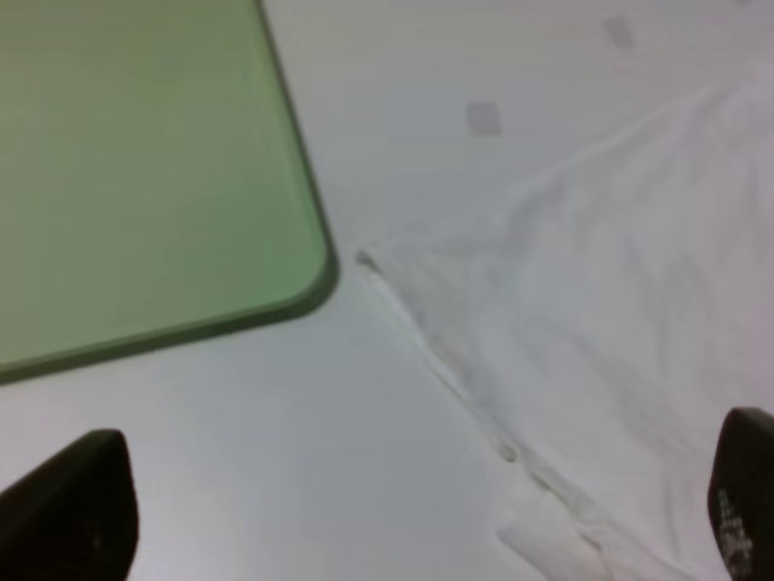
How far ahead of the fingertips, in the direction they point, is the white fabric seen at <593, 308>?
[A] 0.09 m
[B] 0.06 m
[C] 0.16 m
[D] 0.26 m
=> D
Sideways move to line up with the white fabric seen at <593, 308>, please.
[A] 0.10 m right
[B] 0.10 m left
=> A
